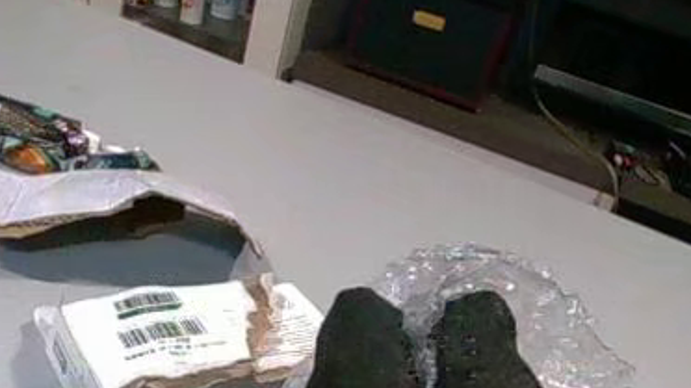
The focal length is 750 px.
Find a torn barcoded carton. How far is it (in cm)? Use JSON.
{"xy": [162, 355], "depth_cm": 25.7}
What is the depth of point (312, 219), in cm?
46.2
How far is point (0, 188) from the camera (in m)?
0.374
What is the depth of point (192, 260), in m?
0.386
